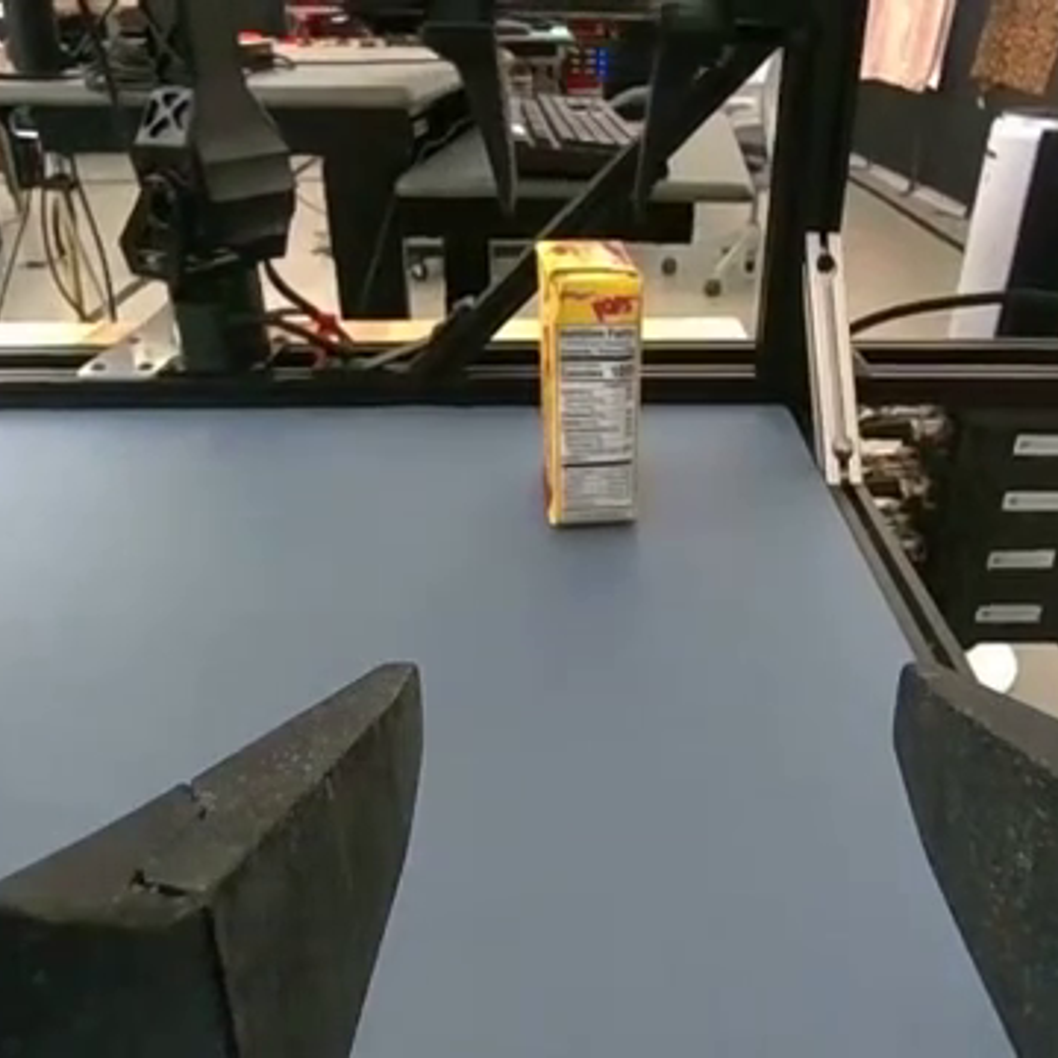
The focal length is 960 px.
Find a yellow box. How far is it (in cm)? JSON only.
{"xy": [589, 277], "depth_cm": 40.4}
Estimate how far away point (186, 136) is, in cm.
51.0
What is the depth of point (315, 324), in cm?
65.0
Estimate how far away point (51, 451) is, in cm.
53.4
